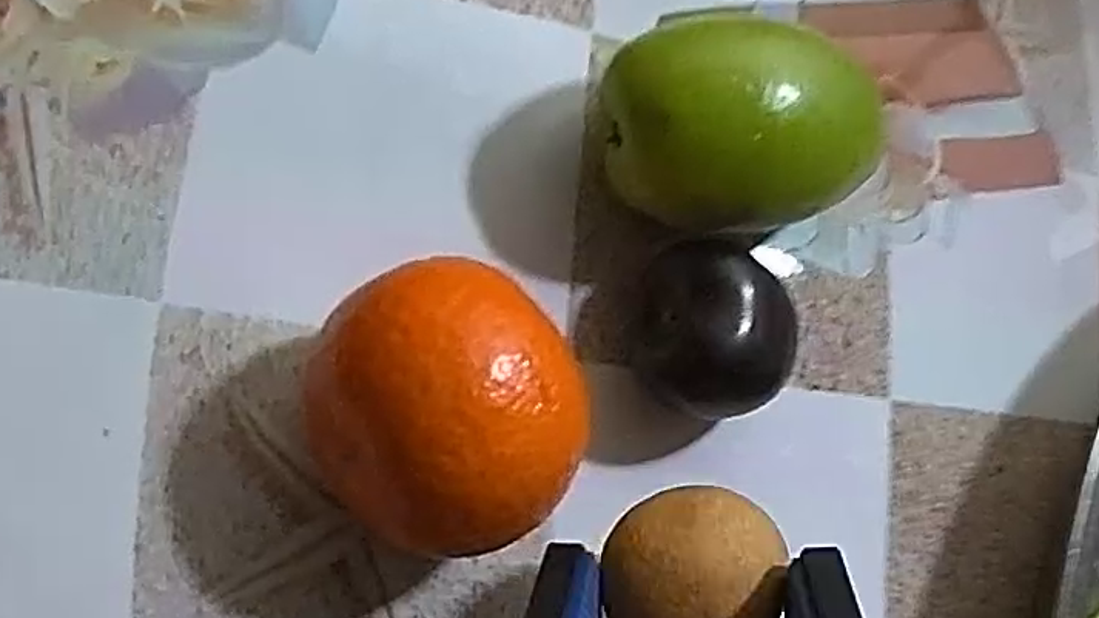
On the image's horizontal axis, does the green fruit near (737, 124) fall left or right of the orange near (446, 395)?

right

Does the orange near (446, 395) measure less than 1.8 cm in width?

no

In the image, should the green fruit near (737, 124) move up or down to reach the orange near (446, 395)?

down

